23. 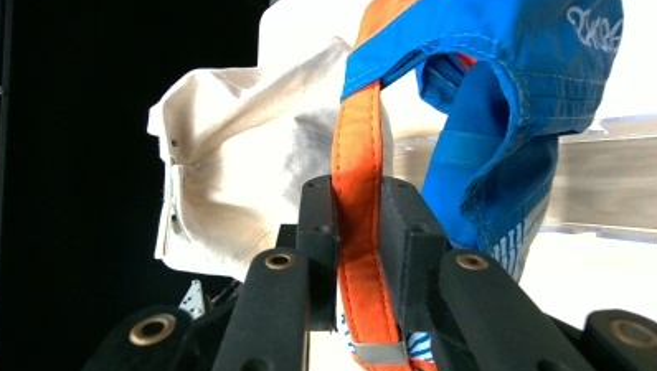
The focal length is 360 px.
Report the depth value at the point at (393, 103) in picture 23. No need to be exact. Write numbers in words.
Forty centimetres.
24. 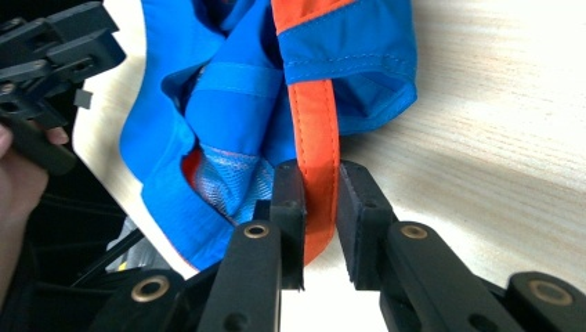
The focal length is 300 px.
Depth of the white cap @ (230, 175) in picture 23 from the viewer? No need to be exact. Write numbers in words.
Twenty-two centimetres.
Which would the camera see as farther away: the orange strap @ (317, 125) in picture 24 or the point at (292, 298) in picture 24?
The point at (292, 298) in picture 24.
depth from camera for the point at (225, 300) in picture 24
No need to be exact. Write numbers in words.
Five centimetres.
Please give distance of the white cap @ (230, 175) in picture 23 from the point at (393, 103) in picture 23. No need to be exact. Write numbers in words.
Twenty-four centimetres.
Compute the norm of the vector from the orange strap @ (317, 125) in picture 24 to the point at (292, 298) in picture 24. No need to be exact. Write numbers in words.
Eleven centimetres.
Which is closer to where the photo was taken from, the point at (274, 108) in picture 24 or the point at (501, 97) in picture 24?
The point at (501, 97) in picture 24.
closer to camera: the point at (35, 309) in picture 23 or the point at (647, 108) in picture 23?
The point at (647, 108) in picture 23.
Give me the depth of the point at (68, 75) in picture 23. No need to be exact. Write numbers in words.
One hundred three centimetres.
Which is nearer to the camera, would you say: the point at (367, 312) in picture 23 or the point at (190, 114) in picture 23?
The point at (367, 312) in picture 23.
